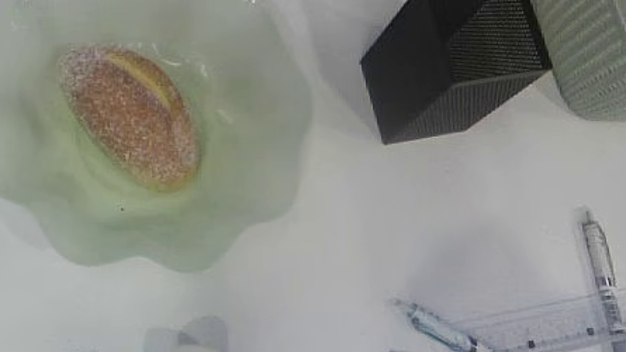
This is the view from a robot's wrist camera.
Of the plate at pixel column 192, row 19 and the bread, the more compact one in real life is the bread.
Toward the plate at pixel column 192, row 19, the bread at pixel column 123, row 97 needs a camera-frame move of 4.0 cm right, 6.5 cm up and 5.8 cm forward.
